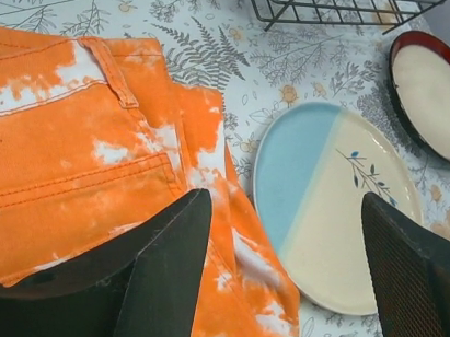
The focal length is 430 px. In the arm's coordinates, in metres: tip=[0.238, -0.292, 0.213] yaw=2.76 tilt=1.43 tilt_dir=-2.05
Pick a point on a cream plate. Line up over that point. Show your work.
Cream plate: at (323, 157)
Where the gripper would land: (125, 291)
Gap right in the image ≈ 0.162 m
Gap up in the image ≈ 0.147 m
Image right, in the arm's axes = (cos(yaw), sin(yaw)) = (cos(2.76), sin(2.76)) = (-0.928, 0.372)
Image up, in the arm's axes = (-sin(yaw), cos(yaw)) = (-0.372, -0.928)
Move = gap right * image right + gap up * image up = 0.162 * (-0.928, 0.372) + 0.147 * (-0.372, -0.928) = (-0.205, -0.076) m
Target = tip + move = (0.238, -0.292) + (-0.205, -0.076) = (0.033, -0.368) m
Length of the move = sqrt((-0.205)^2 + (-0.076)^2) = 0.219 m
Lined up before the move (within 0.02 m)? 0.219 >= 0.02, so no
